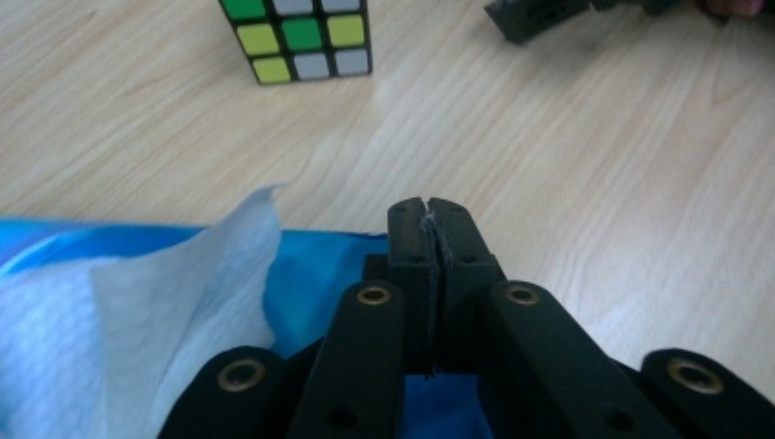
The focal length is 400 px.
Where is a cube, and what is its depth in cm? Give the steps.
Pixel: (298, 35)
Endpoints: (240, 42), (370, 42)
Span in the image = 370 - 240 = 130 px
Physical span: about 5.4 cm
Distance = focal length * physical span / span in the image = 400 * 5.4 / 130 = 16.6 cm
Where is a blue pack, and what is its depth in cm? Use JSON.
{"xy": [318, 275], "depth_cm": 15.5}
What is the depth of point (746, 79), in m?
0.184
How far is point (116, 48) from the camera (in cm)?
20.2
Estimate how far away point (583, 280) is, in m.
0.153
